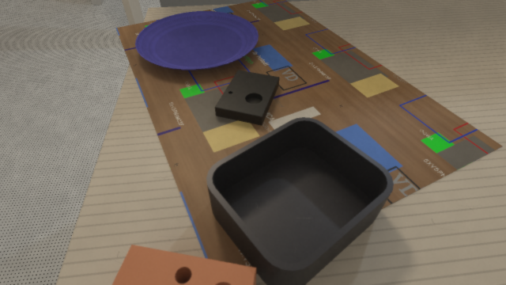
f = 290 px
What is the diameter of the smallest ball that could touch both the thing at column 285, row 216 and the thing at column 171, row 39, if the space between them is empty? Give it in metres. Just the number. 0.165
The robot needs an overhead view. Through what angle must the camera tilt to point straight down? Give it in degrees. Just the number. 44
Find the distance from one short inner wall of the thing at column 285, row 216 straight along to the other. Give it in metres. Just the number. 0.119
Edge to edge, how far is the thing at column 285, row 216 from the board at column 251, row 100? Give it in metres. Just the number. 0.047
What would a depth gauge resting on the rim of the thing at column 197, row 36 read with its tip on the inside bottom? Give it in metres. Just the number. 0.013
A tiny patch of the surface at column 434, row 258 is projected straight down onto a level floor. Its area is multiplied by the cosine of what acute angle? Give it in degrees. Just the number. 0
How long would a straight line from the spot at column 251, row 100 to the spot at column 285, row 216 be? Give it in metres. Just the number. 0.164
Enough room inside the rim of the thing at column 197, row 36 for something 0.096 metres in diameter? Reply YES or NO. YES
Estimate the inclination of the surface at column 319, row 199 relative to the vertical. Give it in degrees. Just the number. 90
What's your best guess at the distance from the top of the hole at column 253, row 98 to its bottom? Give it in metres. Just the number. 0.007
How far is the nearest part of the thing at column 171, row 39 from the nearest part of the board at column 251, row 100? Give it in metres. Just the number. 0.019
